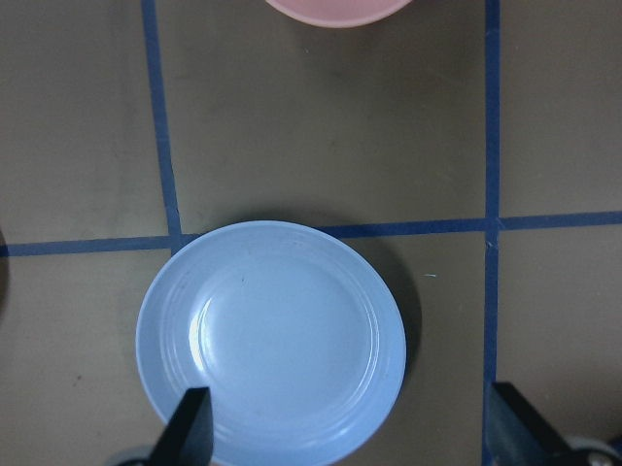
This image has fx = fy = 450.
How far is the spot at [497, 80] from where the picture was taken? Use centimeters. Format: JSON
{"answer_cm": 31.8}
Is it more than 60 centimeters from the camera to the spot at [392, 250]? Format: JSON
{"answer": false}
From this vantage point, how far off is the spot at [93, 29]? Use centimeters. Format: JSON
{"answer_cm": 32.2}
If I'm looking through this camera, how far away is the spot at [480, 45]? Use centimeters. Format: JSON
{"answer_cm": 31.5}
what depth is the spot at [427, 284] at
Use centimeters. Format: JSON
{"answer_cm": 34.7}
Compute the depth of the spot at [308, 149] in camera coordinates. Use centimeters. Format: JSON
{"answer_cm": 33.2}
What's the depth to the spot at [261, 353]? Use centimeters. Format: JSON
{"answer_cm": 35.8}
